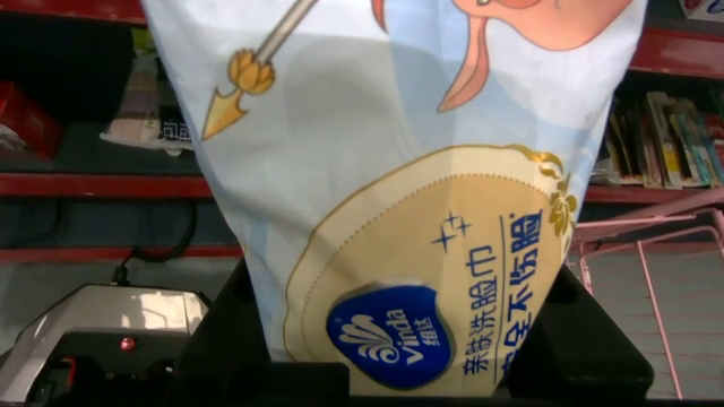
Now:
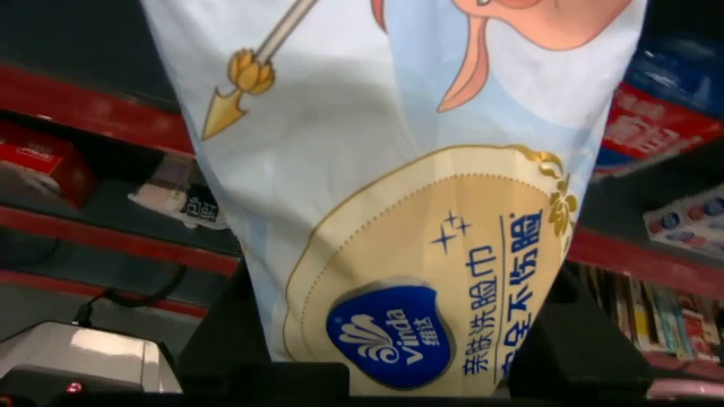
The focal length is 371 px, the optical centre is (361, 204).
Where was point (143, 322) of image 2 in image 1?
[177, 274]
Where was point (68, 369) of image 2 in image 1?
[119, 326]
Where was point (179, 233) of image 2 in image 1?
[165, 164]
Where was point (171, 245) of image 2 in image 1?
[163, 177]
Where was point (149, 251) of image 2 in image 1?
[145, 189]
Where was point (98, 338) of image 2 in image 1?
[139, 295]
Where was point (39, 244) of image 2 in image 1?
[48, 222]
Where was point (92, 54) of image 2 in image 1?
out of view
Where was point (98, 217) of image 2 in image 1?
[80, 167]
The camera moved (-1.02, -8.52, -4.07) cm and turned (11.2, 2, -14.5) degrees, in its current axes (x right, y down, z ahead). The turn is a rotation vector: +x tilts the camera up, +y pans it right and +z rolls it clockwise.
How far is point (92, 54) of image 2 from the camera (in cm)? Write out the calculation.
Match in image 1: out of view, so can't triangulate
Depth by eye ≈ 31.0 cm
